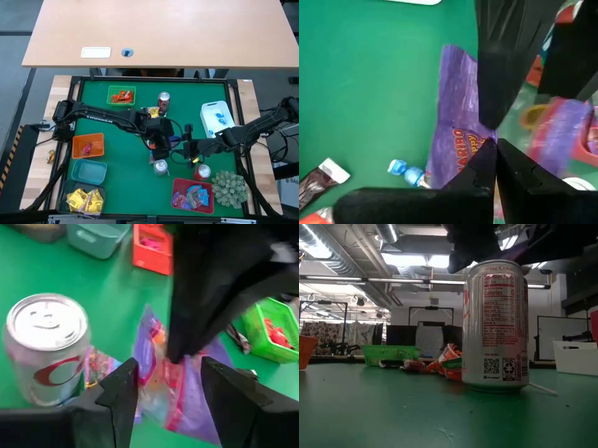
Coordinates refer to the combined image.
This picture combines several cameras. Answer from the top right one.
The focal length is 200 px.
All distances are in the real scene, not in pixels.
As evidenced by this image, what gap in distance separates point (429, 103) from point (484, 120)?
0.19 m

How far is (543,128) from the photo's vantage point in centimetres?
10.4

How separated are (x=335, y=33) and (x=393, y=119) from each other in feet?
0.47

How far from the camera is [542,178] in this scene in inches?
2.37

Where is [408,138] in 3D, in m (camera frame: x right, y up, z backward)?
(-0.050, -0.034, -0.266)

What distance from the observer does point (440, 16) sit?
0.32 m

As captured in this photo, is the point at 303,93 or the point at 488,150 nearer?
the point at 488,150

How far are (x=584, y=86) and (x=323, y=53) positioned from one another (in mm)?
306

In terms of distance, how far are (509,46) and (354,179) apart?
24.1cm

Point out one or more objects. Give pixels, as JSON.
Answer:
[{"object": "purple candy packet", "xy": [457, 118]}]

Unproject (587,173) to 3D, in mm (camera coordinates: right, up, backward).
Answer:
(209, -93, -281)

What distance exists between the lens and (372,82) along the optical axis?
280 mm

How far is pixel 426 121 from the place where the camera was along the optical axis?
274 mm

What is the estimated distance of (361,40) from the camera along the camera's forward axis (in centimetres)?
29.4

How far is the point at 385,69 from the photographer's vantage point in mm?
286

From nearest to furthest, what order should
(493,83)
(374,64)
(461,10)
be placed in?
(493,83), (374,64), (461,10)

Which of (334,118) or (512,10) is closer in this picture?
(512,10)

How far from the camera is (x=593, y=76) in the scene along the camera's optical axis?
3.69 inches
